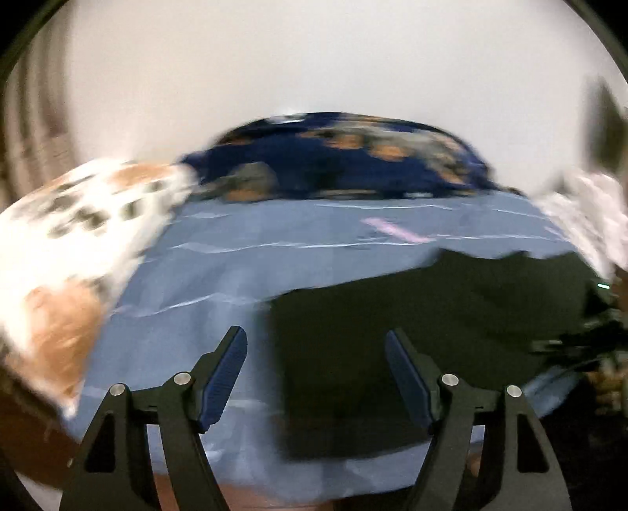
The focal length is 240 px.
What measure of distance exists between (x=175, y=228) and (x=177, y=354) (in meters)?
0.278

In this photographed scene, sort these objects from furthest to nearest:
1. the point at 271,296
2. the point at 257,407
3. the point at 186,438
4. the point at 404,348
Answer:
the point at 271,296 > the point at 257,407 > the point at 404,348 > the point at 186,438

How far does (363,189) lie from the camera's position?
49.1 centimetres

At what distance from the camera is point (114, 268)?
288 millimetres

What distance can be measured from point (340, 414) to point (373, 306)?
0.115 meters

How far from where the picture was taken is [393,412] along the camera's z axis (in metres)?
0.178

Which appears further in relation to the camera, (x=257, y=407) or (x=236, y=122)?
(x=236, y=122)

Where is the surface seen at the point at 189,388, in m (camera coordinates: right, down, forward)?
(-0.042, 0.042, 0.066)

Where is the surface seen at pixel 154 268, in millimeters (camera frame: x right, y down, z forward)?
(-253, 3, 320)

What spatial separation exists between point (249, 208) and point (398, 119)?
1.572ft

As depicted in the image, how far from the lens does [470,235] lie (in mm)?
408

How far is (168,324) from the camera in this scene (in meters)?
0.249

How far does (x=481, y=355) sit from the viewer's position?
0.207m

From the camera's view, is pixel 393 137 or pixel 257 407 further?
pixel 393 137

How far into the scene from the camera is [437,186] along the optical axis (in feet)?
1.663

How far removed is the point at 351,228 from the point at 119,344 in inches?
15.60

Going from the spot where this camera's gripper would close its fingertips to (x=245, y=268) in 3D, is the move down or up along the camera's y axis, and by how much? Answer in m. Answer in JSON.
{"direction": "up", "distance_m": 0.032}

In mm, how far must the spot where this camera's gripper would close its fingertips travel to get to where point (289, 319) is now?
119

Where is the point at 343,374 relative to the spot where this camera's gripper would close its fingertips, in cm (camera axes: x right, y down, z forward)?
(2.7, 6.3, 7.3)

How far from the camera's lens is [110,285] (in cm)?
27.3

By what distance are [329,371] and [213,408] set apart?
0.155 meters

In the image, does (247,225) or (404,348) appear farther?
(247,225)

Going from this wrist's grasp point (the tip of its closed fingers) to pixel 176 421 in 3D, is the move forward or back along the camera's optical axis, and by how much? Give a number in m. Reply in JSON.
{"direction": "back", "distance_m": 0.080}

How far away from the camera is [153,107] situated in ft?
1.456

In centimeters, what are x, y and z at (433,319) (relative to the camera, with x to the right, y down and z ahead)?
(13.2, 5.9, 24.0)

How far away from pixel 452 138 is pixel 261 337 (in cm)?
71.6

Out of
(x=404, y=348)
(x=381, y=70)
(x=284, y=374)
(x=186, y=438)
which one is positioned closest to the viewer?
(x=186, y=438)
